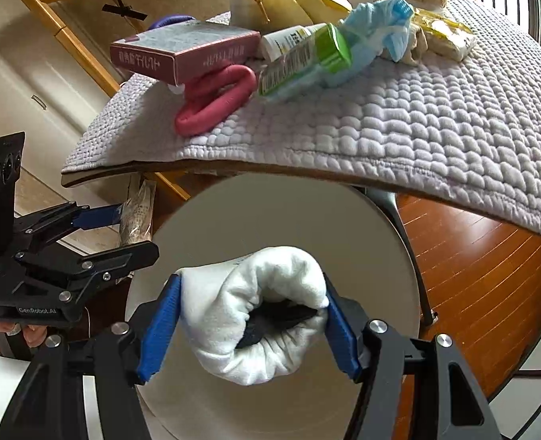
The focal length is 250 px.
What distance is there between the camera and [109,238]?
3.748ft

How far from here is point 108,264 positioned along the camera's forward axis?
4.72 inches

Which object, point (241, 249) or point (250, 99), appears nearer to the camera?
point (250, 99)

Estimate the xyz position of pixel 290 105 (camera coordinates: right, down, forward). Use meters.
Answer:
(0.013, -0.070, 0.139)

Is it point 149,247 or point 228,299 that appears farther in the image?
point 149,247

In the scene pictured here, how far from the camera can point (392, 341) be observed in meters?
0.067

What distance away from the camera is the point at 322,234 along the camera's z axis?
7.94 inches

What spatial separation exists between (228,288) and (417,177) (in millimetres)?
90

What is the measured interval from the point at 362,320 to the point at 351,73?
12.7 centimetres

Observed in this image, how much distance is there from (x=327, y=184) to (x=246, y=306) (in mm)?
138

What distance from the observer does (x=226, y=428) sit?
17.2 centimetres

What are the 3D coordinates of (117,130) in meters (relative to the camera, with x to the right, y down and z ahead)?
(-0.182, -0.109, 0.238)

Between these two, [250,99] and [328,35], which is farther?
[250,99]

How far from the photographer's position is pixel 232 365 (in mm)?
86

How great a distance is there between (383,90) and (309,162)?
0.229 ft

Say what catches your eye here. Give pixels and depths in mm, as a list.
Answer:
- balled white sock (257, 311): 98 mm

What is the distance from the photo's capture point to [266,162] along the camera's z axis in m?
0.125

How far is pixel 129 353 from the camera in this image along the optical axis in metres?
0.062
